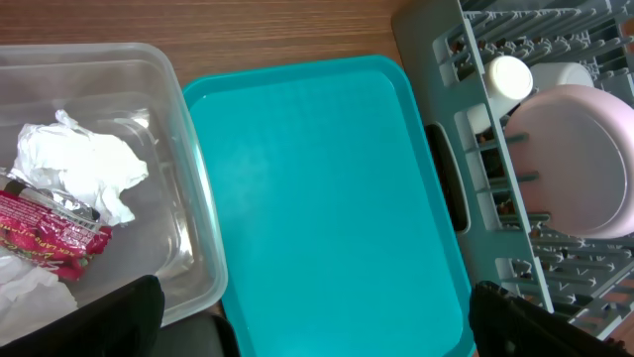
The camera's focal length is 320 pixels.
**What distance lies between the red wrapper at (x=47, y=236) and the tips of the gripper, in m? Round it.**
0.24 meters

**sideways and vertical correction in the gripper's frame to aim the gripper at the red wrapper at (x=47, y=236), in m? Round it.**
left by 0.19 meters, down by 0.06 meters

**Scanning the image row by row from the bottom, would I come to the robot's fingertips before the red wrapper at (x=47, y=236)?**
yes

